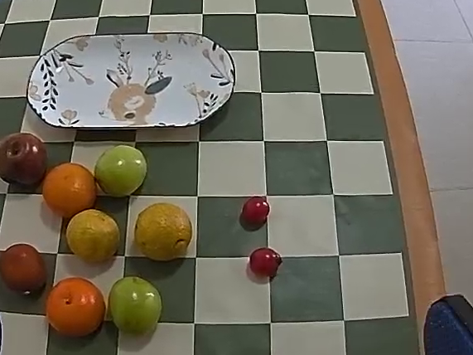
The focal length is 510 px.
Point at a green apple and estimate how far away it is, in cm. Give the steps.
Pixel: (134, 301)
Opposite edges: (108, 305), (161, 305)
Apparent size = 161 - 108 = 53 px
Actual size ≈ 5.4 cm
Distance = focal length * actual size / apparent size = 510 * 5.4 / 53 = 52.0 cm
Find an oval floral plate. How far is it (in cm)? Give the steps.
Pixel: (98, 80)
Opposite edges: (28, 83), (234, 77)
Apparent size = sqrt((234 - 28)^2 + (83 - 77)^2) = 206 px
Actual size ≈ 28.2 cm
Distance = focal length * actual size / apparent size = 510 * 28.2 / 206 = 69.8 cm
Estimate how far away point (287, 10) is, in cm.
76.1
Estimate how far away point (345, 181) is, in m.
0.61
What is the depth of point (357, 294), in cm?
53.3
